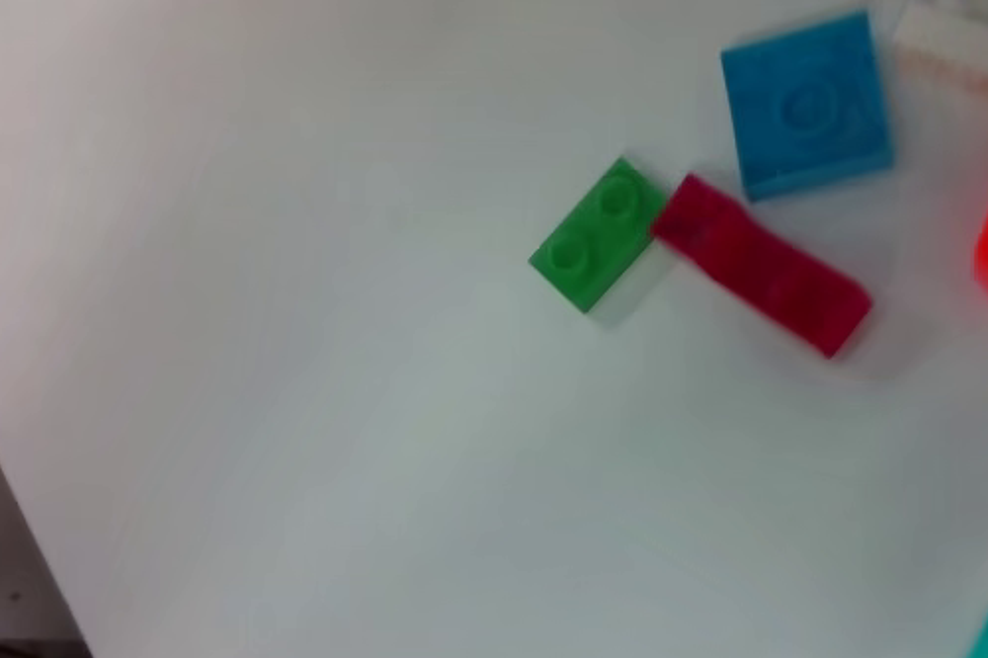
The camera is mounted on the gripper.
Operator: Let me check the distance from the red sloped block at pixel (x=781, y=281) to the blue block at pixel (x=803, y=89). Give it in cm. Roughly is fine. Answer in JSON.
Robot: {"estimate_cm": 4}
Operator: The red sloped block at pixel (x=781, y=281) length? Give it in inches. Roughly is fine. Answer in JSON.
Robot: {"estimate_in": 2}
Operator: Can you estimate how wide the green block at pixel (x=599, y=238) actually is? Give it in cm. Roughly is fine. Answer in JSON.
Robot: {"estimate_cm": 2}
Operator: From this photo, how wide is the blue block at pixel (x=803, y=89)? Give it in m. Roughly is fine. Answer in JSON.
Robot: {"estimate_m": 0.03}
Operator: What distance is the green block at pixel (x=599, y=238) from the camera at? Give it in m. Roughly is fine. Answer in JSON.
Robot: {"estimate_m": 0.27}
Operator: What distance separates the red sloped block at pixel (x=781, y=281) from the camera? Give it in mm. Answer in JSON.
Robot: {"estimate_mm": 253}
